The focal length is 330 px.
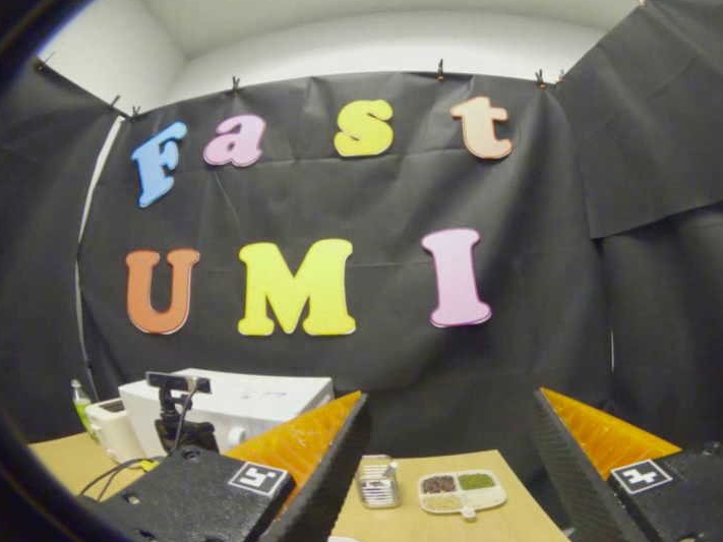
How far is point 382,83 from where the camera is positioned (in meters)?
0.932

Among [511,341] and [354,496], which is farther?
[511,341]

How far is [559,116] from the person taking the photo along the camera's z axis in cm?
81.7

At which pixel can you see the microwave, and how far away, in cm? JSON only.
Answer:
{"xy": [232, 410], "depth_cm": 47.9}

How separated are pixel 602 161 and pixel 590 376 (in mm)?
690

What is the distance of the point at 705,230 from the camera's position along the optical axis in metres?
0.364

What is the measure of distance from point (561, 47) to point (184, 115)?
1681 mm

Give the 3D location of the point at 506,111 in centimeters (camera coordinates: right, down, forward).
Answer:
(43.8, -59.5, 85.5)

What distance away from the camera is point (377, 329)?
80.1cm

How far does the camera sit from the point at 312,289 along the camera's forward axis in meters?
0.850

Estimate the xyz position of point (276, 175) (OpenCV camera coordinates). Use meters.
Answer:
(-0.268, -0.317, 0.916)

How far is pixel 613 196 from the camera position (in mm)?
637

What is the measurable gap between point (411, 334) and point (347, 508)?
0.495 m

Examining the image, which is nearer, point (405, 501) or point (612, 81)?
point (405, 501)

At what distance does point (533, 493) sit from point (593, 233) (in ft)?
2.945

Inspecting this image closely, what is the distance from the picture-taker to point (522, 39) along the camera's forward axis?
3.360ft

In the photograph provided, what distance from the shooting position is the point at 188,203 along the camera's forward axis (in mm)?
931

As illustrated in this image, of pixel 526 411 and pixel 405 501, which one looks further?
pixel 526 411
